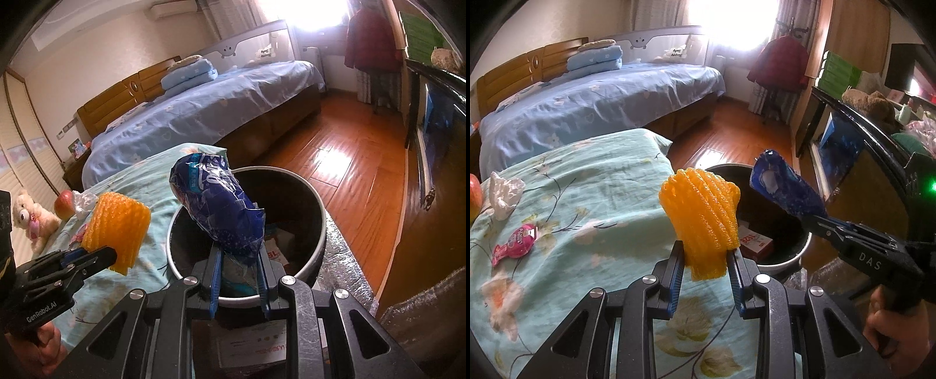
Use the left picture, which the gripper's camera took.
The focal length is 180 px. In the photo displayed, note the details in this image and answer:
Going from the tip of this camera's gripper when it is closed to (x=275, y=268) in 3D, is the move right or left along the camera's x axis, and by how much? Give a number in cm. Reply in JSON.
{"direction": "right", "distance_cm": 2.0}

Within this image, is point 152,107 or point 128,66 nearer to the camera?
point 152,107

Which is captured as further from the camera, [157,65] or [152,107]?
[157,65]

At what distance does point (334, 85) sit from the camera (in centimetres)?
166.1

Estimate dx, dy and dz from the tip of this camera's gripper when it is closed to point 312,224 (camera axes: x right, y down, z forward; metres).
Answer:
(0.096, -0.005, 0.086)

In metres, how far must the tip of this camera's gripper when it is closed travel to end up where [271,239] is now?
0.174

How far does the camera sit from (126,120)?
64.24 inches

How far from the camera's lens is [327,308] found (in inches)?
2.45

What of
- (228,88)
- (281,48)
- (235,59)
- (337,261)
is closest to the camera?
(337,261)

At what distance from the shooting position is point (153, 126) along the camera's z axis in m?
0.597

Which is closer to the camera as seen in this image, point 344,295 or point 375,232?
point 344,295

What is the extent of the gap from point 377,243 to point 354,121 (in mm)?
1139

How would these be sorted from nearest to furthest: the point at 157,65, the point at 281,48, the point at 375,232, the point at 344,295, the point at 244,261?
1. the point at 344,295
2. the point at 244,261
3. the point at 375,232
4. the point at 281,48
5. the point at 157,65

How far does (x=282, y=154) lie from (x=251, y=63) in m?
1.255

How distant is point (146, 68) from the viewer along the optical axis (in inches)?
72.39

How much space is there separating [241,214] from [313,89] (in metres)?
1.530

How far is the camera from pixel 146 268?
0.170 meters

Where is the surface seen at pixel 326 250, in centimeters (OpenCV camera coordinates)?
(21.9, 12.4, 38.9)

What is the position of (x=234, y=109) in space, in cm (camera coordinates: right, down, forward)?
(-1.0, -42.7, 76.7)

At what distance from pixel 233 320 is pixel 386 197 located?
87.1cm

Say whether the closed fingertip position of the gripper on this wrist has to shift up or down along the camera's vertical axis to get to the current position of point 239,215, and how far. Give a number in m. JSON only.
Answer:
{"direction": "up", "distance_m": 0.027}

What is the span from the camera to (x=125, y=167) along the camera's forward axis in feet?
1.766

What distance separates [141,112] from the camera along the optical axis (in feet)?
4.830

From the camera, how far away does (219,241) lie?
0.383ft

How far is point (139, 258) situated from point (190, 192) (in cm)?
12.1

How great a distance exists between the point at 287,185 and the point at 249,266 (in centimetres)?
17.1

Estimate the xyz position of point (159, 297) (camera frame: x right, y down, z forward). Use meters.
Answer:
(-0.035, 0.044, 0.068)
